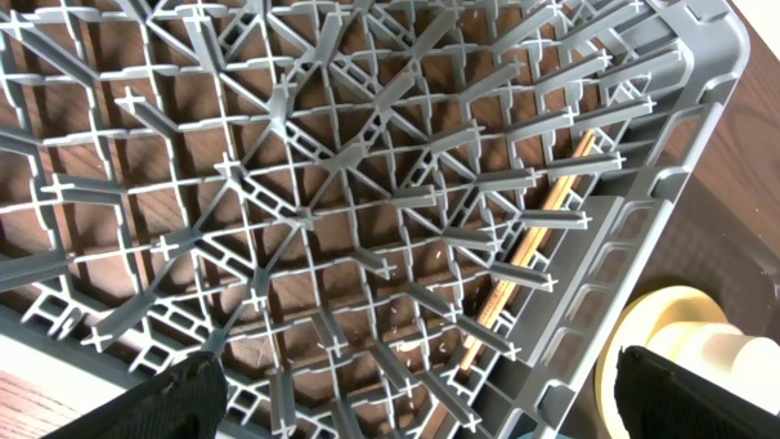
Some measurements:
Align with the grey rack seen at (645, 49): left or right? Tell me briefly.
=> My answer: right.
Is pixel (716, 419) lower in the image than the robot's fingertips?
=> Yes.
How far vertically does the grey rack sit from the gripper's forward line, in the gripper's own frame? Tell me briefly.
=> A correction of 5 centimetres up.
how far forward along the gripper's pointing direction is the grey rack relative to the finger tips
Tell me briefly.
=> About 35 centimetres.
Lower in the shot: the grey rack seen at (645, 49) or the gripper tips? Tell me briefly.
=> In the shot, the gripper tips appear lower than the grey rack seen at (645, 49).
